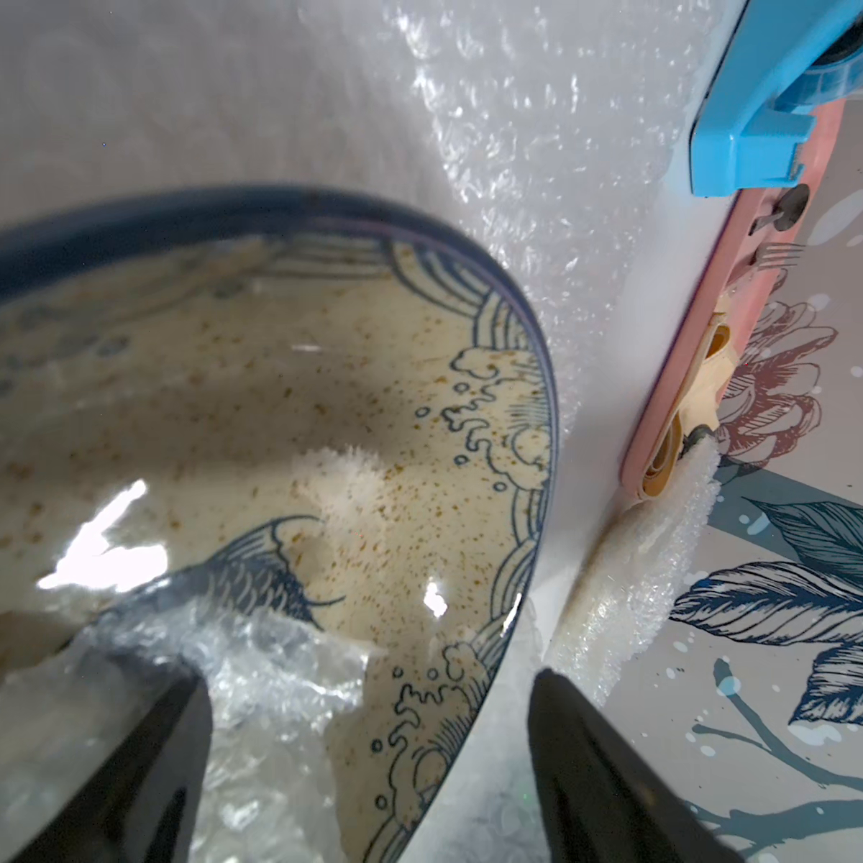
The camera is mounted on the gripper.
- Determine how far the end effector tips are from the blue tape dispenser.
- approximately 11.7 inches
